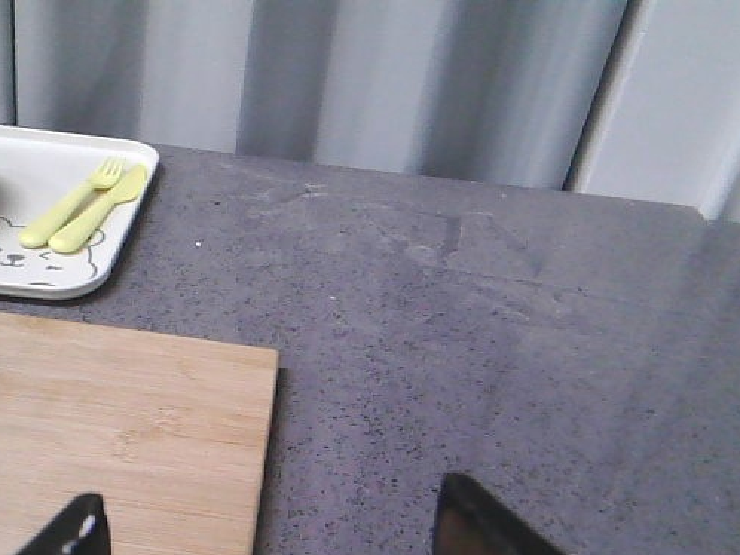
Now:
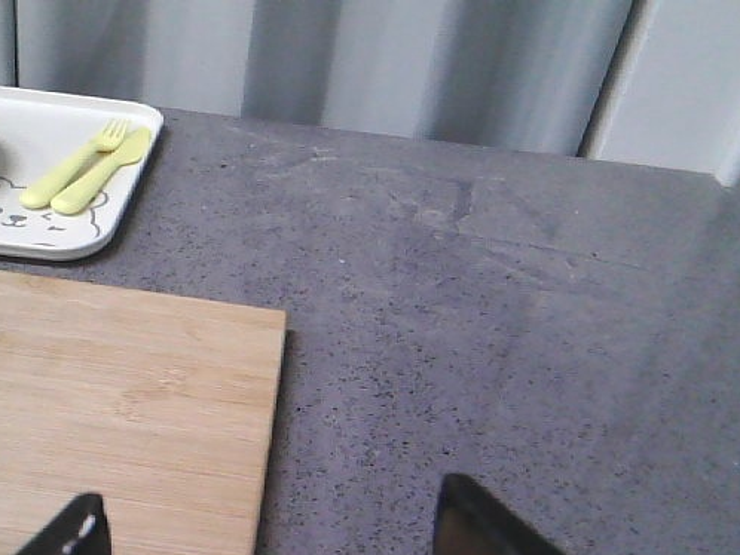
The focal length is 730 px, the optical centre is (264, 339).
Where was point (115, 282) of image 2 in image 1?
[111, 322]
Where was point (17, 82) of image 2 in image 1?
[15, 121]
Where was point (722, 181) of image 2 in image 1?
[706, 214]
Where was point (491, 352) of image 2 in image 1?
[478, 388]
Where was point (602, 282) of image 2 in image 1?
[587, 317]
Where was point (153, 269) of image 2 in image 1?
[149, 307]
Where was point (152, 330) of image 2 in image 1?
[147, 370]
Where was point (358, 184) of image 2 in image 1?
[349, 220]
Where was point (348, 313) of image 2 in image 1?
[339, 350]
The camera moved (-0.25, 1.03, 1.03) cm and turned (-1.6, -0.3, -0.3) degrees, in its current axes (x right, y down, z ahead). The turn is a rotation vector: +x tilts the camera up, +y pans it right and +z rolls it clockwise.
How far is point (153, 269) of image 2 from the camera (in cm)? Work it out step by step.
Match in image 1: (149, 307)
Lens distortion: small
With the camera's turn undone = (149, 307) rotated by (1.6, 0.3, 0.3) degrees = (153, 286)
Shift in y = 286 - 269 = 17 px
Pixels from centre = 286 - 339 = -53 px
Depth = (focal length · move down - pixels from centre · move ahead) / shift = (730 · 1.03 - (-53) · 1.03) / 17 = (751.9 - (-54.59)) / 17 = 806.49 / 17 = 47.4 cm
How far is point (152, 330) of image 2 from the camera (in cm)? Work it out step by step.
Match in image 1: (147, 370)
Lens distortion: small
With the camera's turn undone = (147, 370) rotated by (1.6, 0.3, 0.3) degrees = (151, 349)
Shift in y = 349 - 330 = 19 px
Pixels from centre = 349 - 339 = 10 px
Depth = (focal length · move down - pixels from centre · move ahead) / shift = (730 · 1.03 - 10 · 1.03) / 19 = (751.9 - 10.3) / 19 = 741.6 / 19 = 39.0 cm
